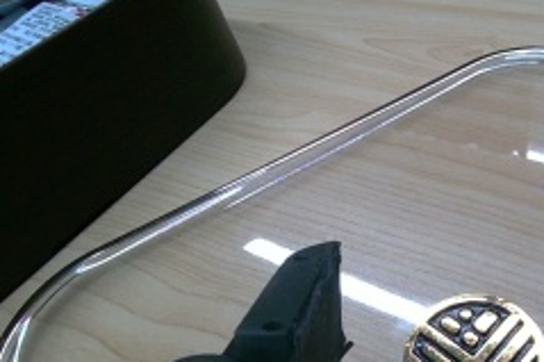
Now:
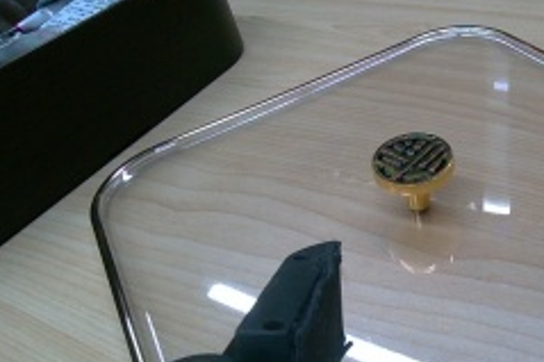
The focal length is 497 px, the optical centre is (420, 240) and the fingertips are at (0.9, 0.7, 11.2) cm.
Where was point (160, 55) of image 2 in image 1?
[120, 105]
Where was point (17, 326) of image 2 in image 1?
out of view
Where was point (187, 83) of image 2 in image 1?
[164, 134]
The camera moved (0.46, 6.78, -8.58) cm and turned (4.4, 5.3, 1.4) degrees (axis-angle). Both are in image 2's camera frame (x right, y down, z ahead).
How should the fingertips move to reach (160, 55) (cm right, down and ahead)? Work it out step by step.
Match in image 1: (120, 105)
Lens distortion: small
Corrected for the turn = (120, 105) rotated by (-4.4, -5.3, -1.4) degrees = (57, 146)
Shift in x = 57 − 160 = -103 px
Pixels from centre = 57 − 420 = -363 px
Depth = (focal length × move right − pixels from centre × move ahead) ÷ shift = (497 × 0.46 − (-363) × (-8.58)) ÷ (-103) = (228.62 − 3114.54) ÷ (-103) = -2885.92 ÷ (-103) = 28.0 cm
Right of the camera ≈ -14.8 cm
Down from the camera ≈ -10.5 cm
Offset = (right, down, depth) − fingertips = (-14.8, -10.5, 28.0) − (0.9, 0.7, 11.2) = (-15.7, -11.2, 16.8) cm
Would the fingertips close on that exact spot? no
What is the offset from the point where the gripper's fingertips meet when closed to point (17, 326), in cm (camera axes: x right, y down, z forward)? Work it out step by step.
Match in image 1: out of view, so can't triangulate
Depth ≈ 20.0 cm
Right of the camera ≈ -16.4 cm
Down from the camera ≈ 3.5 cm
Offset = (right, down, depth) − fingertips = (-16.4, 3.5, 20.0) − (0.9, 0.7, 11.2) = (-17.3, 2.8, 8.8) cm
Would the fingertips close on that exact spot? no
